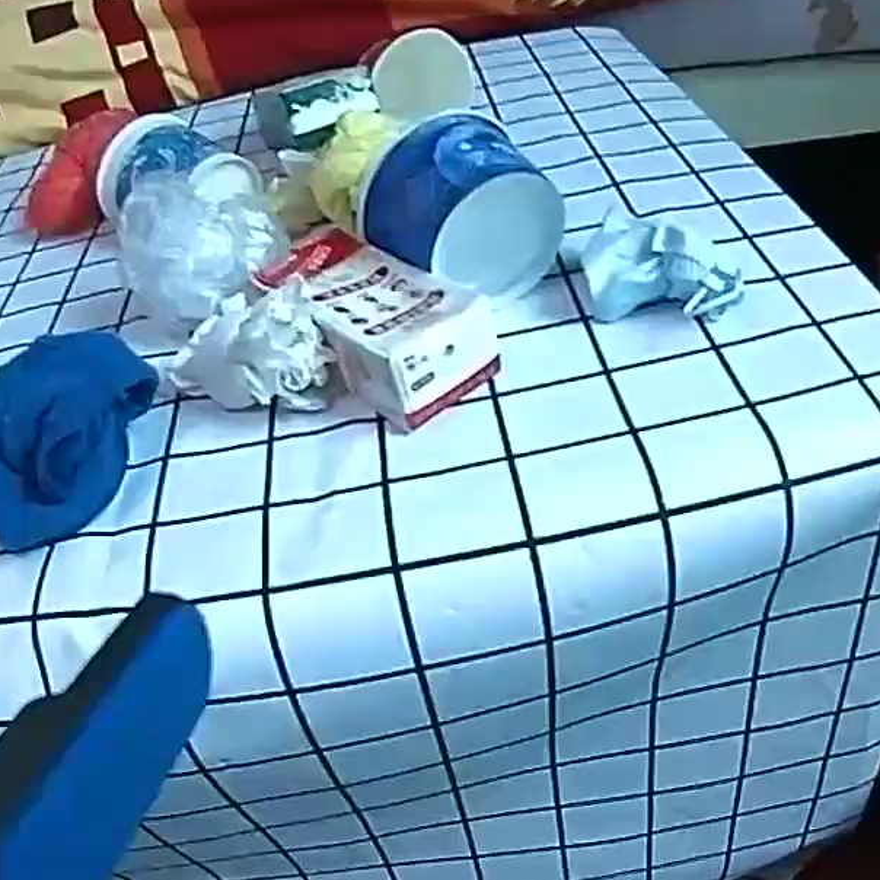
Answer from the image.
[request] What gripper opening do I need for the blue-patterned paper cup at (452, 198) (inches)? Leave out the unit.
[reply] 3.5
